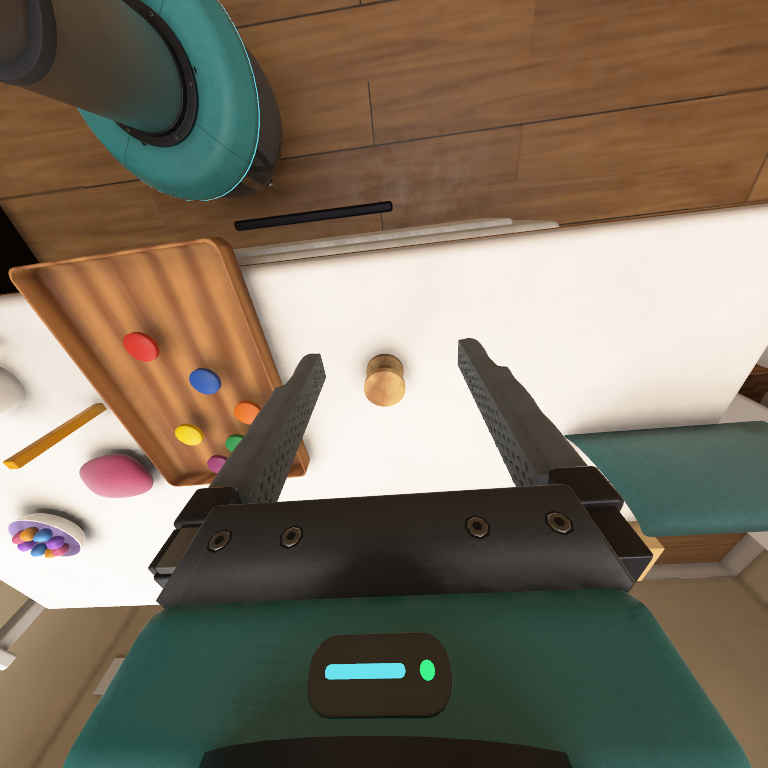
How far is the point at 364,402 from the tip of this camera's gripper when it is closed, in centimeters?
29.1

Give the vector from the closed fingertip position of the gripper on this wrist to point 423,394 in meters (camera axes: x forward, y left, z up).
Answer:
(0.276, -0.060, -0.032)

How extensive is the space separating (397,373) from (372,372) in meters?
0.033

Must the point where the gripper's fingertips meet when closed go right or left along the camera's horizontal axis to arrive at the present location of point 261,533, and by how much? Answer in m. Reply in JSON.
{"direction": "left", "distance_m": 0.029}

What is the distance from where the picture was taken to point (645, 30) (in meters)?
0.732

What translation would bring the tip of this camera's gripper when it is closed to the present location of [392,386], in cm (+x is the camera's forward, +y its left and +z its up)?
(20.2, -0.8, -1.8)

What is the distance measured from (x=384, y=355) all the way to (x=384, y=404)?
71mm

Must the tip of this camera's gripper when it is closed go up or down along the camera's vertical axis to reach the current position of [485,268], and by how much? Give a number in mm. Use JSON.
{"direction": "up", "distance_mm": 129}

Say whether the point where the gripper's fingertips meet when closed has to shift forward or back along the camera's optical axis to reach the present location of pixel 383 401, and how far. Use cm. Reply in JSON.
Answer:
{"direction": "forward", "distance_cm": 21.5}

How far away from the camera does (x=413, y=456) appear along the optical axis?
513mm

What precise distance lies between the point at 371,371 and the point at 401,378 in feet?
0.199

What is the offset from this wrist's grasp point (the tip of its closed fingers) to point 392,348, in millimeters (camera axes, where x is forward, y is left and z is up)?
(236, -9, 36)

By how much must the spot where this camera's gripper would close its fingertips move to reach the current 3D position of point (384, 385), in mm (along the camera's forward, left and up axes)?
(202, 3, -17)

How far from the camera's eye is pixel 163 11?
466mm

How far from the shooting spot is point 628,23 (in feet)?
2.383

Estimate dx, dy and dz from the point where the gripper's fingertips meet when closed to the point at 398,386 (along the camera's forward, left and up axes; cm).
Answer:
(20.2, -1.6, -1.8)

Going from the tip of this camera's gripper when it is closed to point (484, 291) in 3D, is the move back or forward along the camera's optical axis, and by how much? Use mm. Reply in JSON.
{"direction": "forward", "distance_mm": 193}

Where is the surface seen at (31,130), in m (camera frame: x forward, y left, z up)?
(0.849, 1.075, 0.773)

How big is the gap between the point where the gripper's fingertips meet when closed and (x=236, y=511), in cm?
11.9

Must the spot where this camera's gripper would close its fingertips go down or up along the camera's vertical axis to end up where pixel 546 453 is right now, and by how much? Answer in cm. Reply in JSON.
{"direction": "down", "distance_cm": 3.5}
